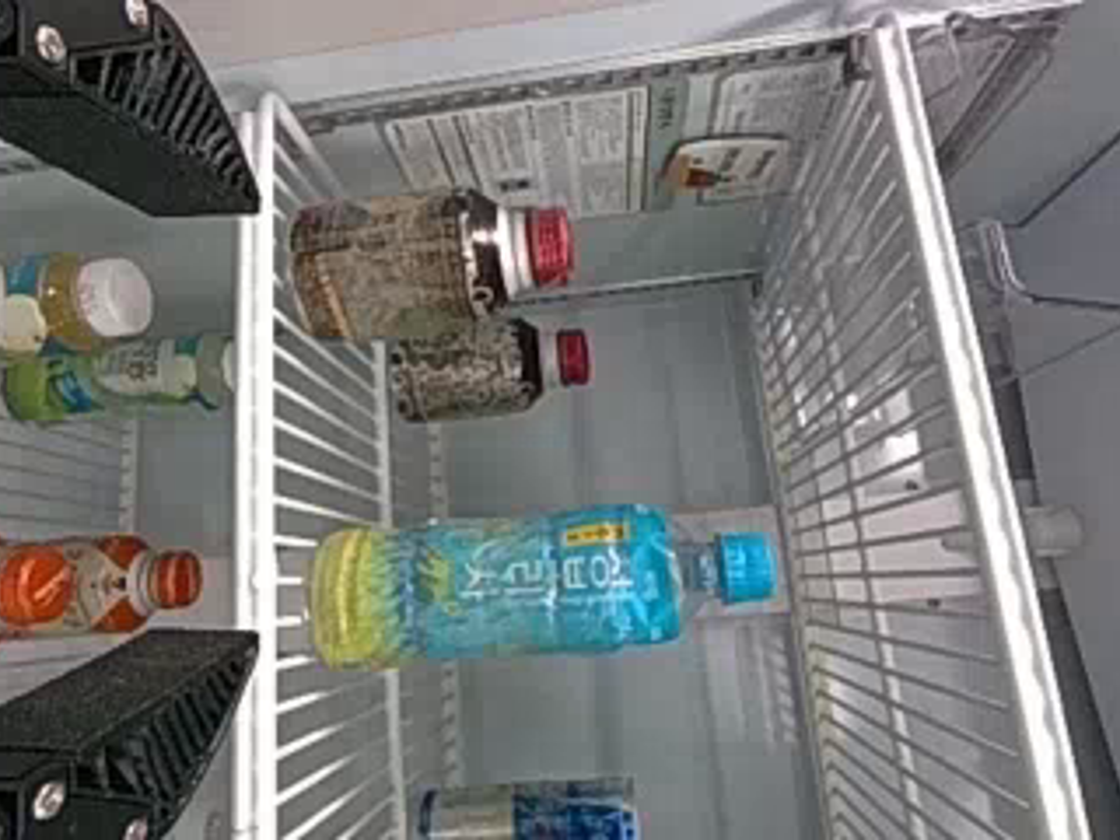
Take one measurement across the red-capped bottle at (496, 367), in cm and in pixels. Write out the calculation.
True size ≈ 12.6 cm
Opposite edges: (392, 385), (586, 353)
Size in the image = √((586 − 392)² + (385 − 353)²) = 197 px
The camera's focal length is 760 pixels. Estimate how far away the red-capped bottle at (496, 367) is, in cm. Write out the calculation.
Depth = focal length × true size ÷ size in the image = 760 × 12.6 ÷ 197 = 48.6 cm
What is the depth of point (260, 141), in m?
0.339
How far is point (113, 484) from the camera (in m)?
0.659
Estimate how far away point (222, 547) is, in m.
0.657
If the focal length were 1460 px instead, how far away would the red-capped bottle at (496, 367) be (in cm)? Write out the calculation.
Depth = focal length × true size ÷ size in the image = 1460 × 12.6 ÷ 197 = 93.4 cm
